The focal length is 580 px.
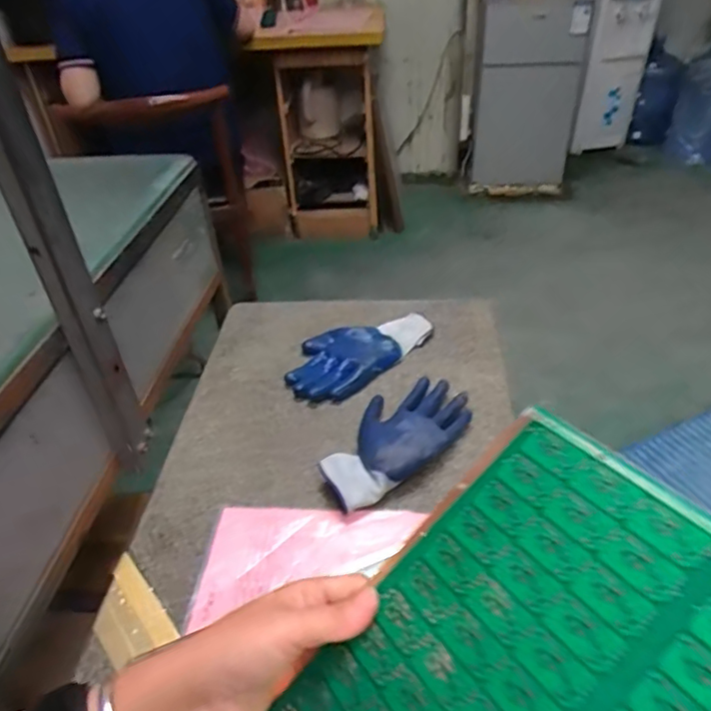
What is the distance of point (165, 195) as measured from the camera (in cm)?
69.6

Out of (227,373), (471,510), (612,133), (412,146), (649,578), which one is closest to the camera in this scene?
(649,578)

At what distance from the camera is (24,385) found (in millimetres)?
461

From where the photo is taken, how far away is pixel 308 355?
807 millimetres

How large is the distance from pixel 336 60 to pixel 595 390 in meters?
1.12

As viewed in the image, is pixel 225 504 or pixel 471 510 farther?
pixel 225 504

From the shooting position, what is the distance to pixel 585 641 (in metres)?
0.28

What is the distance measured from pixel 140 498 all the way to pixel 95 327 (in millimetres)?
197

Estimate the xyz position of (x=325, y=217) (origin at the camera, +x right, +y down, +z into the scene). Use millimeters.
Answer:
(-102, -463, 1946)

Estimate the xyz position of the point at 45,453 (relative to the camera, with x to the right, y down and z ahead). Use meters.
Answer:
(-0.265, 0.084, 0.496)

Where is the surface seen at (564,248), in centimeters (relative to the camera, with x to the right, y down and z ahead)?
(73.1, -37.5, 203.2)

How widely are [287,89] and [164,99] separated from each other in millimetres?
554

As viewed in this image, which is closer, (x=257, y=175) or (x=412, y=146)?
(x=257, y=175)

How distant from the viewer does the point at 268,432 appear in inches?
27.73

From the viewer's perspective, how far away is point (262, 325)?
2.882 feet

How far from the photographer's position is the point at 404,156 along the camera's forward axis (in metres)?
2.26

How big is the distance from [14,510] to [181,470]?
0.22 meters

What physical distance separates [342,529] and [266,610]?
26.8cm

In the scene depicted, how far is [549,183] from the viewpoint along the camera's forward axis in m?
2.29

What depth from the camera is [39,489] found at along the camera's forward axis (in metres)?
0.49

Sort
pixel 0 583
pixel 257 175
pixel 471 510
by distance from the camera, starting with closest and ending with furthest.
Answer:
pixel 471 510 → pixel 0 583 → pixel 257 175

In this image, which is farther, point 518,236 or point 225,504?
point 518,236

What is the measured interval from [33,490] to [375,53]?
77.44 inches
